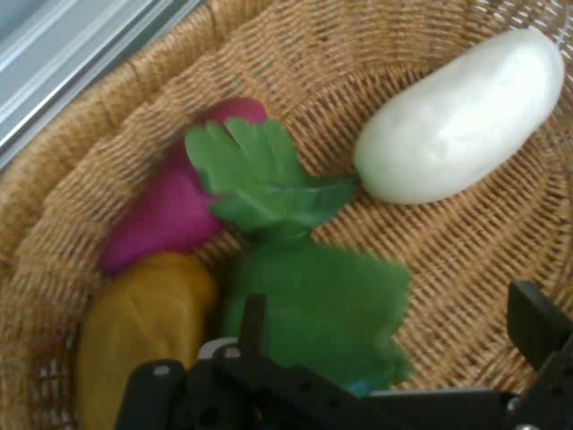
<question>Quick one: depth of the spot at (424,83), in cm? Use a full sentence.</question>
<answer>Seen from the camera, the spot at (424,83) lies at a depth of 26.6 cm.</answer>
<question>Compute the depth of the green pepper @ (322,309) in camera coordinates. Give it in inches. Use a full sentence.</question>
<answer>The camera is separated from the green pepper @ (322,309) by 8.1 in.</answer>
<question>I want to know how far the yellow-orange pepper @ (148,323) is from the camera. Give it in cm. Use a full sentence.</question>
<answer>From the lens, the yellow-orange pepper @ (148,323) is about 20.9 cm away.</answer>
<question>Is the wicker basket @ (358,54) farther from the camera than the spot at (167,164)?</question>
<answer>Yes</answer>
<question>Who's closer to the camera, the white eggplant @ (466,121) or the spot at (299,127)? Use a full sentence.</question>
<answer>Of the two, the white eggplant @ (466,121) and the spot at (299,127), the one nearest the camera is the white eggplant @ (466,121).</answer>
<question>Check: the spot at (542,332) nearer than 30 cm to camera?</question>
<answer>Yes</answer>
